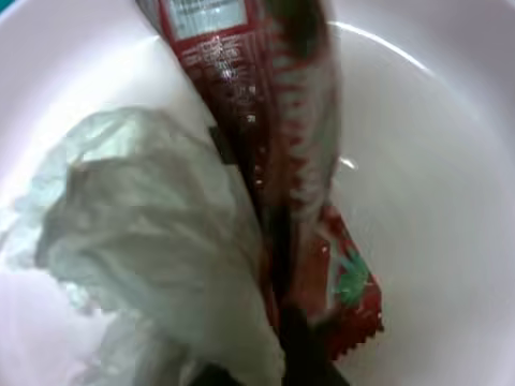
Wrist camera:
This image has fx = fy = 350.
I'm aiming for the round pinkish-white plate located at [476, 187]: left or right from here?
Right.
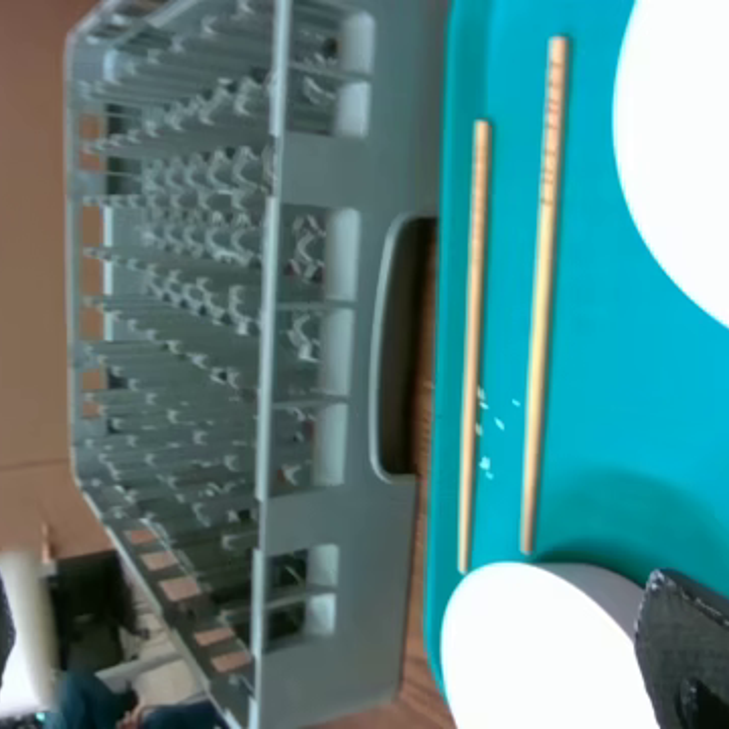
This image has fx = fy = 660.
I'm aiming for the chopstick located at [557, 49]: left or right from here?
Right.
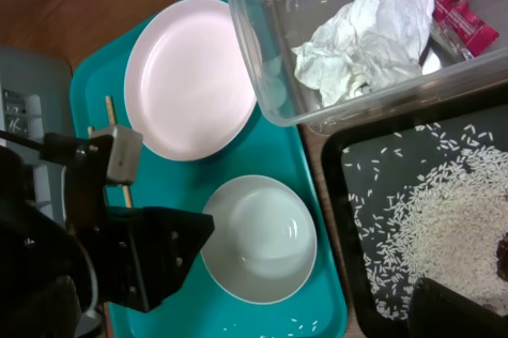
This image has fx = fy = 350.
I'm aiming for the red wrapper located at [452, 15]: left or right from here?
Right.
